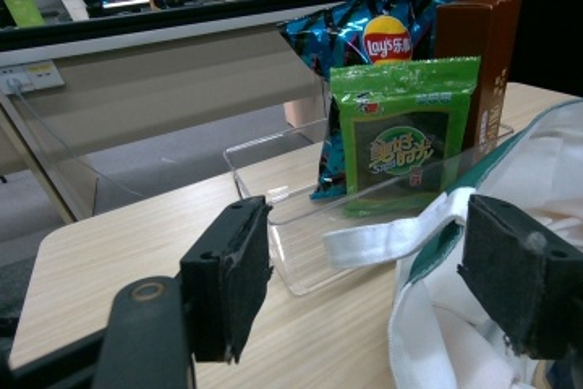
If only the right half of the picture were kept, would the green foil snack pouch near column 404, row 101 be cropped out?
1. yes
2. no
2
Which side should I shove the green foil snack pouch from, right or left, so it slides out of the frame across the more distant side edge?
1. right
2. left
1
